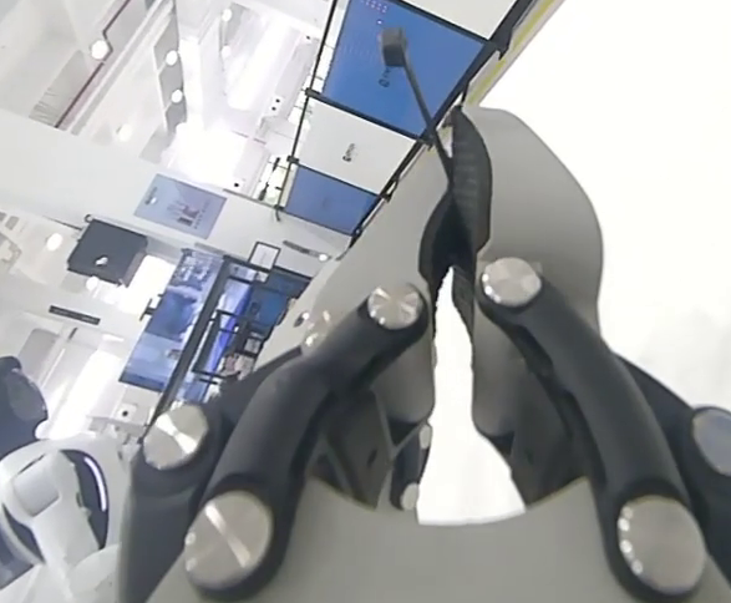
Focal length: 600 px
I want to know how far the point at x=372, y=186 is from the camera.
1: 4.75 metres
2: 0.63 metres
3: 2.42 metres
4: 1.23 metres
1
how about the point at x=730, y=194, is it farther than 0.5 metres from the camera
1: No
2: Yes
1
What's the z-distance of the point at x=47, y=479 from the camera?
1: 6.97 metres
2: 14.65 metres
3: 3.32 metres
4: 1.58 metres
4
